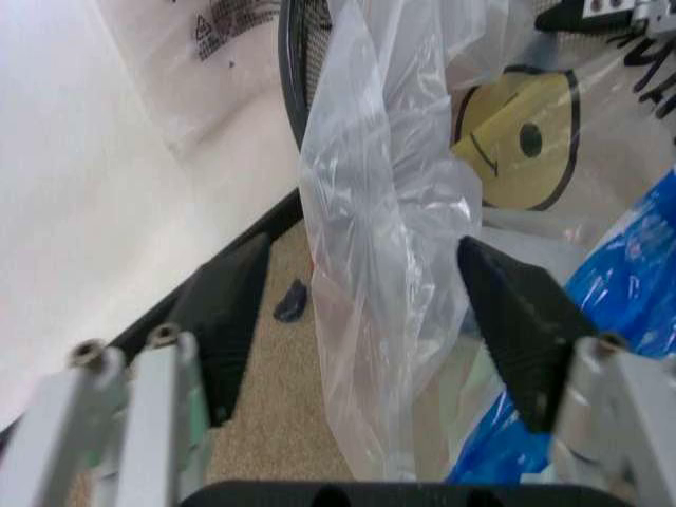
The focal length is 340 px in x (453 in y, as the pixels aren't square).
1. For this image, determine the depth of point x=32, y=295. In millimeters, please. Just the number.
407
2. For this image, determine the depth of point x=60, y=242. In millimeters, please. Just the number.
398
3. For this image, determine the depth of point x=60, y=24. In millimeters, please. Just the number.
308
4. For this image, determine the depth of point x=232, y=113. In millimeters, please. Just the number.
451
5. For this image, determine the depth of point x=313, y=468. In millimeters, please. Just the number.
452
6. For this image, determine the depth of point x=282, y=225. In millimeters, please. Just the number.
614
